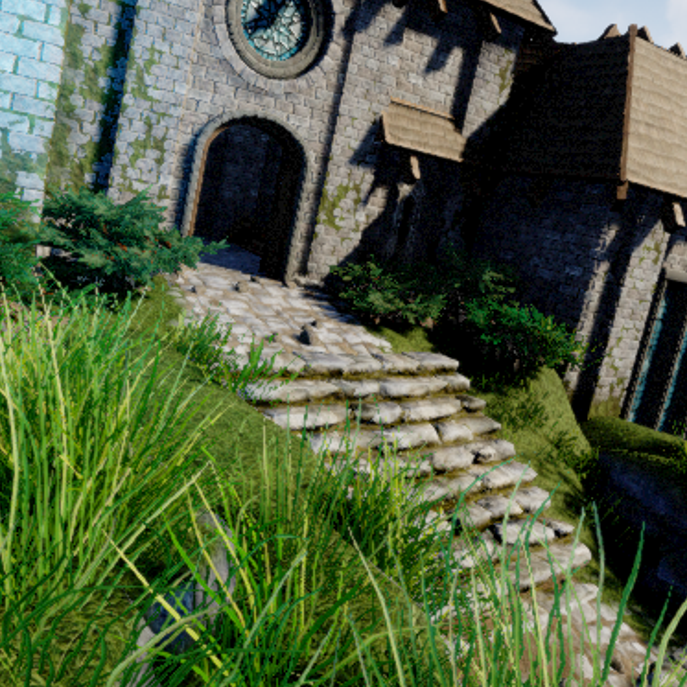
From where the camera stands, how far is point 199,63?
893 cm

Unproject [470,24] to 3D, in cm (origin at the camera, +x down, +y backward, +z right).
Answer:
(-646, -1145, 254)

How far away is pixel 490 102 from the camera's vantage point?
474 inches

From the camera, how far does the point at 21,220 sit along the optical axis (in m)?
5.87

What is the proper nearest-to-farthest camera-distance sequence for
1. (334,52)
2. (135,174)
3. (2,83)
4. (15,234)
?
(2,83) < (15,234) < (135,174) < (334,52)

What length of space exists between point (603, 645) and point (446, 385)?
343 cm

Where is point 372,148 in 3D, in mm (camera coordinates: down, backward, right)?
(-3770, -10975, 538)

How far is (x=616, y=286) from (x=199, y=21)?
28.0 ft

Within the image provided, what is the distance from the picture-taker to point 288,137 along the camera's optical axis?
10.2 m

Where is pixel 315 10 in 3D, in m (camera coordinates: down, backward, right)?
(-5.93, -9.76, -0.49)

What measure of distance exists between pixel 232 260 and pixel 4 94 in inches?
271

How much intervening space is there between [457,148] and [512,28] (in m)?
2.78

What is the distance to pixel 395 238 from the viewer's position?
471 inches

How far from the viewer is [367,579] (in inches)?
113

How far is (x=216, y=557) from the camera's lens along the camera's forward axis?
2413mm

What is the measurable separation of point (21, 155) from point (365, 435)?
499cm

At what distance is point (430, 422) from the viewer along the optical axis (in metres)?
8.40

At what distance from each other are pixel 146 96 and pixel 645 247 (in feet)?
29.7

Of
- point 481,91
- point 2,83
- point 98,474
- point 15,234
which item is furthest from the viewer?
point 481,91

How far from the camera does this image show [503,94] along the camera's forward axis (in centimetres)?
1215

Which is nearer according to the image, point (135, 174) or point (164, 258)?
point (164, 258)

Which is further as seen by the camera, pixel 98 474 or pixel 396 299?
pixel 396 299

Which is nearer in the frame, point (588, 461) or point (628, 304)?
point (588, 461)
